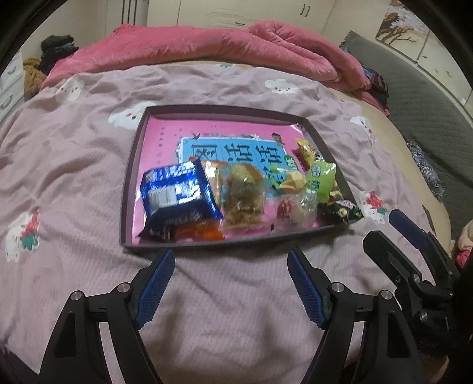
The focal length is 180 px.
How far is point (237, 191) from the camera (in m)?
0.183
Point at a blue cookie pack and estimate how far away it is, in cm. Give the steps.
Location: (176, 193)
Endpoints: (142, 201), (211, 189)
Size in pixels = sqrt((211 - 142)^2 + (201 - 189)^2) = 70 px
Physical size: about 6.7 cm
Distance from the camera = focal length * physical size / size in pixels = 180 * 6.7 / 70 = 17.2 cm
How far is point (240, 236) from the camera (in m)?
0.185
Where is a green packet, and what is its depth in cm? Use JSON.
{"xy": [321, 175], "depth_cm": 22.3}
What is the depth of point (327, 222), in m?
0.212
